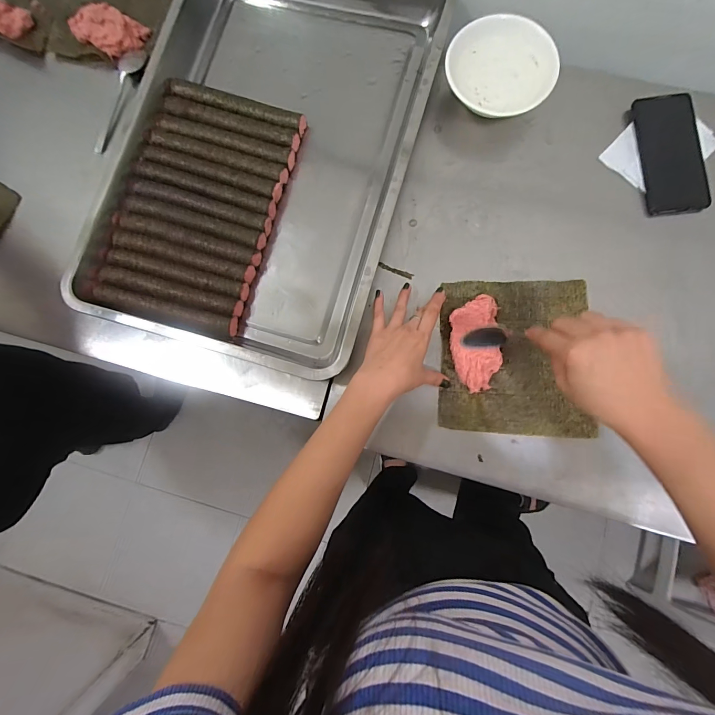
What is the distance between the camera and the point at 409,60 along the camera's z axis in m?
0.52

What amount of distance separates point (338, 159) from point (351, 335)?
273 mm

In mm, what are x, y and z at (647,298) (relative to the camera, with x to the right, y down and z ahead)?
(374, -76, 456)

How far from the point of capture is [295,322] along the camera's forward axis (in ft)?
1.58

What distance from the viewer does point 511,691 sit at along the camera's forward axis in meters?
0.15

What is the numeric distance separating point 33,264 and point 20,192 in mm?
105

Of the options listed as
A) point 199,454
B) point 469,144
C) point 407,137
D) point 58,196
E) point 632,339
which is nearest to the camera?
point 632,339

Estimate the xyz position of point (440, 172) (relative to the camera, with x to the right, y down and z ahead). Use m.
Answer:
(0.118, -0.264, 0.503)

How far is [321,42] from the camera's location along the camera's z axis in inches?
21.04

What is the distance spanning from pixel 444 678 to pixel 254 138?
0.58 metres

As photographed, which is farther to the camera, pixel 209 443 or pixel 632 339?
pixel 209 443

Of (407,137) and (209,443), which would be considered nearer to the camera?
(407,137)

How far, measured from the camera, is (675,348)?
1.492 ft

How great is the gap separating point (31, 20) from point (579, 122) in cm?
83.1

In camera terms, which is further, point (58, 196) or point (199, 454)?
point (199, 454)

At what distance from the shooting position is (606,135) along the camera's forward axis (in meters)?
0.50

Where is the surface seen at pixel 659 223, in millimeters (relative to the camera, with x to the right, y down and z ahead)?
(409, -182, 478)

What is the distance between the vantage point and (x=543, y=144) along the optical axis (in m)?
0.50

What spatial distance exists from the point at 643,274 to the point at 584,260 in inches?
3.22

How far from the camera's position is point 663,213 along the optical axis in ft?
1.58

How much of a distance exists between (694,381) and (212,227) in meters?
0.65

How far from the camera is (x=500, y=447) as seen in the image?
451 mm

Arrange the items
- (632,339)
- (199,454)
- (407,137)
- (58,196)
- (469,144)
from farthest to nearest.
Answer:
(199,454) → (58,196) → (469,144) → (407,137) → (632,339)
